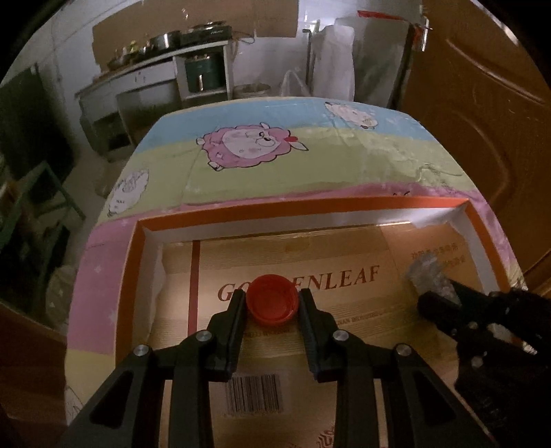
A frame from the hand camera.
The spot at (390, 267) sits 14 cm from the camera.
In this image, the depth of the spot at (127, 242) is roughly 15 cm.
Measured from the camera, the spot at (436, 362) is 10 cm away.
